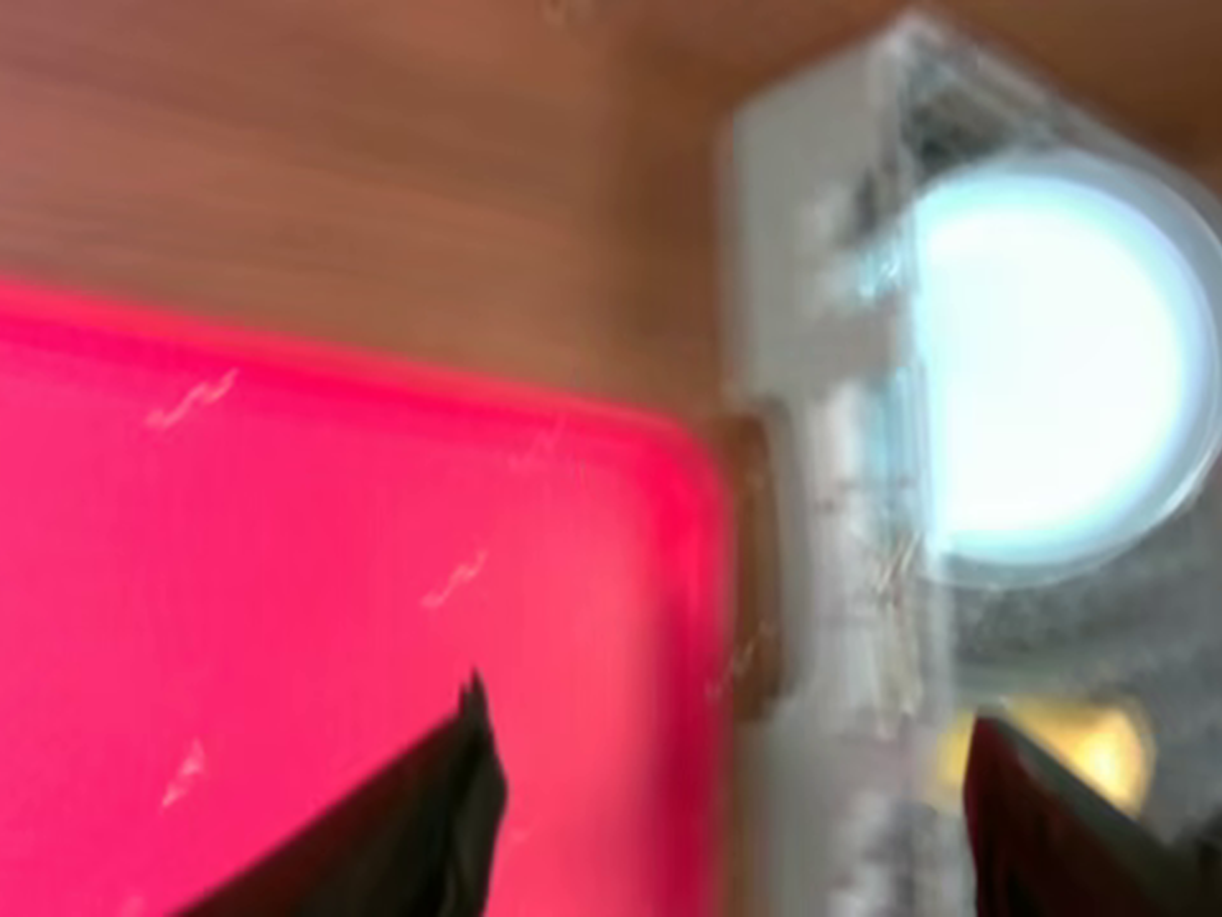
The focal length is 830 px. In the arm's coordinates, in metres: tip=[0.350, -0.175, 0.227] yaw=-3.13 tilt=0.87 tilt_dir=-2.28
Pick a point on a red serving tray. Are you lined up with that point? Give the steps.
Red serving tray: at (260, 531)
Where the gripper would land if it went straight down: (306, 641)
Error right in the image ≈ -0.017 m
Error up in the image ≈ 0.036 m
Image right, in the arm's axes = (cos(yaw), sin(yaw)) = (cos(-3.13), sin(-3.13)) = (-1.000, -0.012)
Image up, in the arm's axes = (-sin(yaw), cos(yaw)) = (0.012, -1.000)
Move = error right × image right + error up × image up = -0.017 × (-1.000, -0.012) + 0.036 × (0.012, -1.000) = (0.017, -0.036) m
New position = tip + move = (0.350, -0.175) + (0.017, -0.036) = (0.367, -0.211) m
Distance to move = √(0.017² + (-0.036)²) = 0.040 m
Lined up (within 0.02 m)? 0.040 ≥ 0.02, so no
